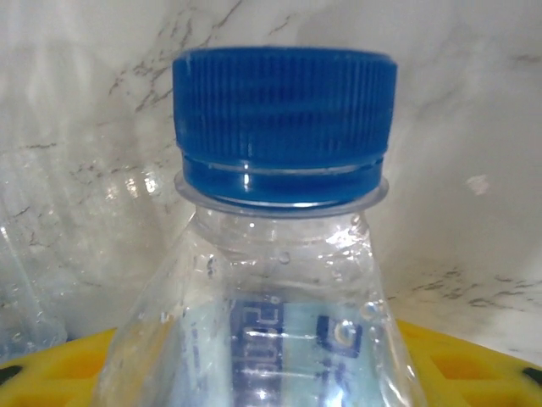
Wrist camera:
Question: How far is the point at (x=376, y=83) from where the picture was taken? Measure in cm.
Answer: approx. 7.1 centimeters

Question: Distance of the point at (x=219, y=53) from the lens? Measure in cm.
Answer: approx. 7.0 centimeters

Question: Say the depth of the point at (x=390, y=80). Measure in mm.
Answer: approx. 72 millimeters

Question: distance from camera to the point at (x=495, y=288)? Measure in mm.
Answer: approx. 87 millimeters

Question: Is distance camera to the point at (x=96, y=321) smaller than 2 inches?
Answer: no

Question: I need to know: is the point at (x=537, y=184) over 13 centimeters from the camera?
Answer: no

